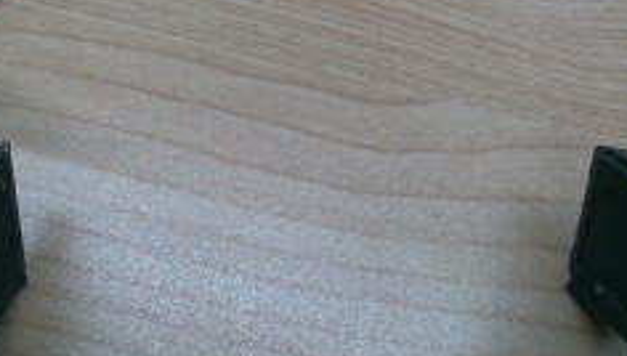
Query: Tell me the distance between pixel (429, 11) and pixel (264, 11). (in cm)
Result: 3.4
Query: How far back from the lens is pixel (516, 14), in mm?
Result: 124
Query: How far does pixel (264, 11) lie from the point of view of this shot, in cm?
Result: 11.8
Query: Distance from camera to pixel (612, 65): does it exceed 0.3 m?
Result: no
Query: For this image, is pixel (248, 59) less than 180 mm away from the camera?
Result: yes
